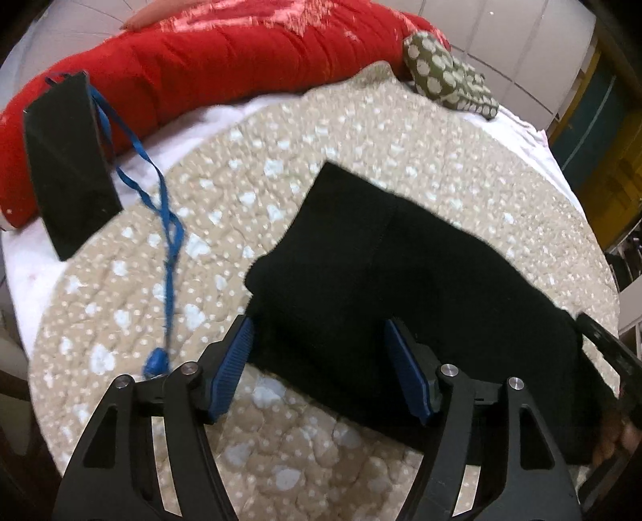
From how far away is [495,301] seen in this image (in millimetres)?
128

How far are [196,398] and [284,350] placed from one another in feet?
0.205

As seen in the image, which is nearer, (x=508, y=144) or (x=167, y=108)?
(x=167, y=108)

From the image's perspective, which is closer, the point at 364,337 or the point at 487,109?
the point at 364,337

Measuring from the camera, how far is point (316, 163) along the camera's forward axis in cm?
20.8

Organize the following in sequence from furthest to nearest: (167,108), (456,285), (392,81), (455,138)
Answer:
(392,81) > (455,138) > (167,108) > (456,285)

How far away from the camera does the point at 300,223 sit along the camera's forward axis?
148 millimetres

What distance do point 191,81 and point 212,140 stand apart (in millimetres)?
88

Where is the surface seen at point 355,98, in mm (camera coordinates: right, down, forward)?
(63, -272, 343)

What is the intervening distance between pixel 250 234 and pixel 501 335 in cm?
18.1

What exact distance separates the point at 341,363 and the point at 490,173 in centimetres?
36.3

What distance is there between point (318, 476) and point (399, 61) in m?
0.703

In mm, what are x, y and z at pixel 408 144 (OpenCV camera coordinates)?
(119, -155, 283)

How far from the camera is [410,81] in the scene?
50.9cm

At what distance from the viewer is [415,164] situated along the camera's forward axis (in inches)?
10.14

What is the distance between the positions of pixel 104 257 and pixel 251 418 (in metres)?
0.140

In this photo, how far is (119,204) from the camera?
0.492 feet

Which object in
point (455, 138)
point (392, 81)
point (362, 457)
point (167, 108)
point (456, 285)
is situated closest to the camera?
point (362, 457)

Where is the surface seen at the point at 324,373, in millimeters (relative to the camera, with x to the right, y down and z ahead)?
(3, 55, 114)

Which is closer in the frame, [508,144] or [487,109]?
[508,144]

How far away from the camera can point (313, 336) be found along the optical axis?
0.116 metres

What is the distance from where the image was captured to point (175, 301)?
0.415ft

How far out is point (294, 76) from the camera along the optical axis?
0.285m
